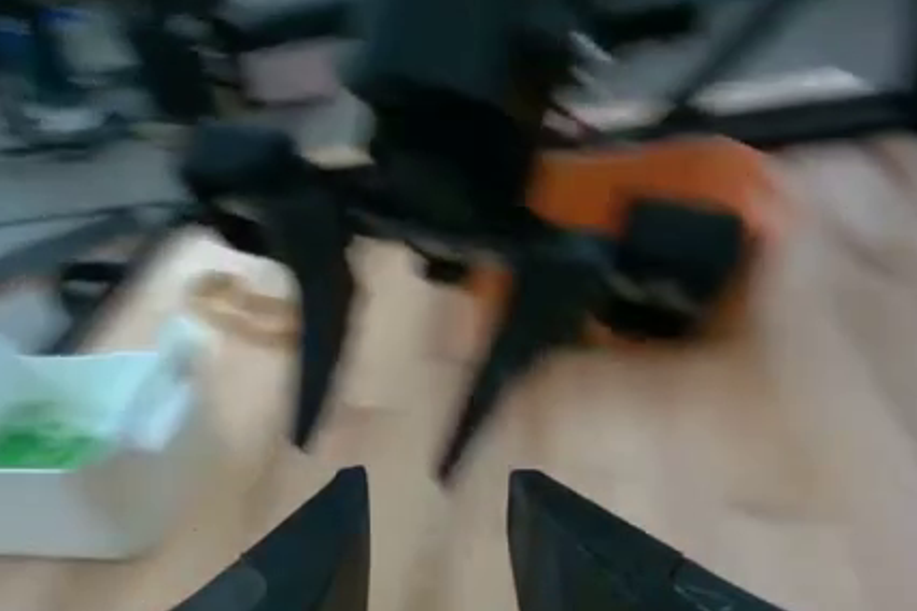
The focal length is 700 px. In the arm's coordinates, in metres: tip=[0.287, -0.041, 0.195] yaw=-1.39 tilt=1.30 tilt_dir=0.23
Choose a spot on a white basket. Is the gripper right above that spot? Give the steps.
White basket: at (91, 510)
Where the gripper would land: below the image
Offset right in the image ~ -0.195 m
Offset up in the image ~ 0.181 m
Image right, in the arm's axes = (cos(yaw), sin(yaw)) = (cos(-1.39), sin(-1.39)) = (0.180, -0.984)
Image up, in the arm's axes = (-sin(yaw), cos(yaw)) = (0.984, 0.180)
Move = offset right * image right + offset up * image up = -0.195 * (0.180, -0.984) + 0.181 * (0.984, 0.180) = (0.143, 0.224) m
Goal = tip + move = (0.287, -0.041) + (0.143, 0.224) = (0.430, 0.183) m
Distance to move = sqrt(0.143**2 + 0.224**2) = 0.266 m
Lined up (within 0.02 m)? 0.266 >= 0.02, so no
